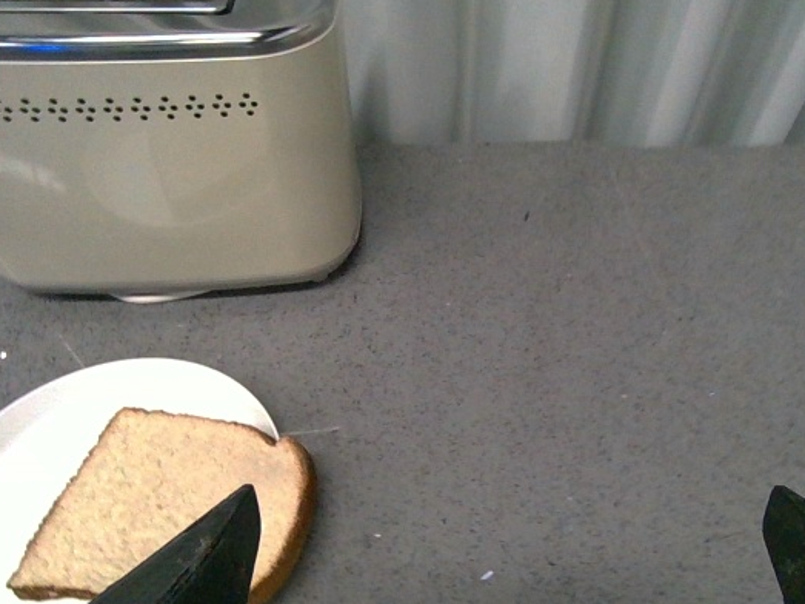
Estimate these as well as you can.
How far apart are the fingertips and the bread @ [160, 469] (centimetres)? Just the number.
27.8
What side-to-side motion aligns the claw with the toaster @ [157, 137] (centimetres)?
left: 16.3
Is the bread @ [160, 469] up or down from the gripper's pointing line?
down
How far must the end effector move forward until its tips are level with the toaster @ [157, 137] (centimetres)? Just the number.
26.0
